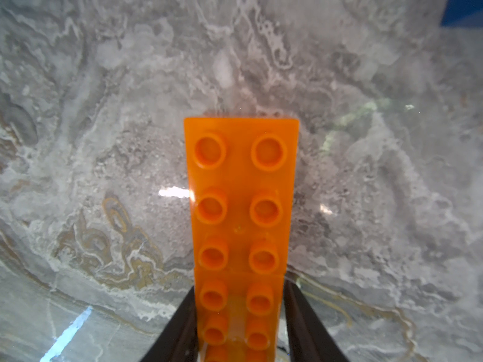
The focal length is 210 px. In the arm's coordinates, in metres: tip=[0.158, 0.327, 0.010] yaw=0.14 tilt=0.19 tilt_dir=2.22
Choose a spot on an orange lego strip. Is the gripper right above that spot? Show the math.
Orange lego strip: pixel (240, 203)
Where the gripper would land: (243, 296)
Offset right in the image ~ 0.000 m
Offset up in the image ~ 0.051 m
Image right, in the arm's axes = (cos(yaw), sin(yaw)) = (cos(0.14), sin(0.14)) = (0.990, 0.140)
Image up, in the arm's axes = (-sin(yaw), cos(yaw)) = (-0.140, 0.990)
Move = offset right * image right + offset up * image up = 0.000 * (0.990, 0.140) + 0.051 * (-0.140, 0.990) = (-0.007, 0.050) m
Target = tip + move = (0.158, 0.327) + (-0.007, 0.050) = (0.151, 0.377) m
Distance to move = sqrt((-0.007)**2 + 0.050**2) = 0.050 m
Lined up (within 0.02 m)? 0.050 >= 0.02, so no
